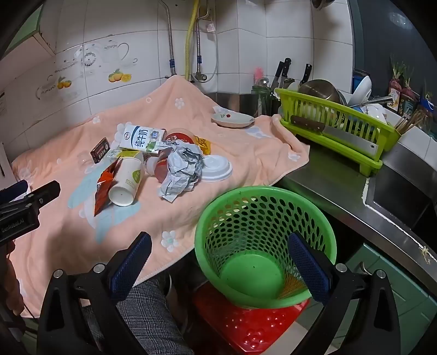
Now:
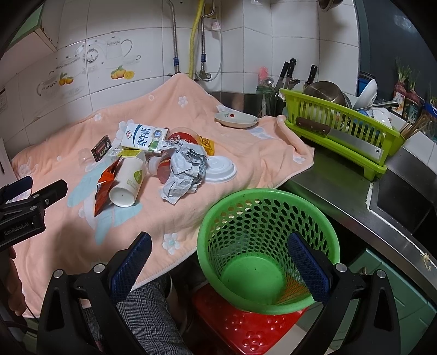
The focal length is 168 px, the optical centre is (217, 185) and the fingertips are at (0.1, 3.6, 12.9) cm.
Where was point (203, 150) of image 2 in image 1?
[199, 150]
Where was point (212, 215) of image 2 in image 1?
[209, 213]
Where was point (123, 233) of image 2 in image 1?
[122, 232]
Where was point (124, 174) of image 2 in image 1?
[122, 174]
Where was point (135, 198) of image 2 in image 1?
[134, 197]
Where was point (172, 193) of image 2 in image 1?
[170, 191]
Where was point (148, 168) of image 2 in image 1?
[147, 168]
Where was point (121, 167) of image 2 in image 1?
[120, 167]
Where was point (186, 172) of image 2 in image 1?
[182, 170]
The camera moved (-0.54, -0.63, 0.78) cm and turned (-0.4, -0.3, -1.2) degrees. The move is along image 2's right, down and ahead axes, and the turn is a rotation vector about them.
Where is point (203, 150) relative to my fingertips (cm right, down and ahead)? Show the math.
In image 1: (199, 150)
Lens distortion: small
With the camera's turn undone = (199, 150) rotated by (0.4, 0.3, 1.2) degrees = (201, 148)
Parallax in x = 201 - 203 = -2 px, too small to triangulate
Depth ≈ 31.1 cm
Right of the camera ≈ -2.7 cm
Down from the camera ≈ -6.6 cm
Offset = (right, down, depth) - fingertips = (-2.7, -6.6, 31.1) - (0.1, 3.6, 12.9) = (-2.8, -10.2, 18.2) cm
Between the fingers? no
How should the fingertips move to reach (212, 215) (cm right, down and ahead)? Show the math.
In image 1: (209, 213)
Lens distortion: small
With the camera's turn undone = (209, 213) rotated by (0.4, 0.3, 1.2) degrees = (209, 212)
Parallax in x = 209 - 212 = -3 px, too small to triangulate
Depth ≈ 31.9 cm
Right of the camera = (x - centre x) · depth / focal length = (212 - 217) · 31.9 / 168 = -0.9 cm
Down from the camera = (y - centre y) · depth / focal length = (215 - 185) · 31.9 / 168 = 5.7 cm
Offset = (right, down, depth) - fingertips = (-0.9, 5.7, 31.9) - (0.1, 3.6, 12.9) = (-1.0, 2.1, 19.0) cm
Between the fingers? no
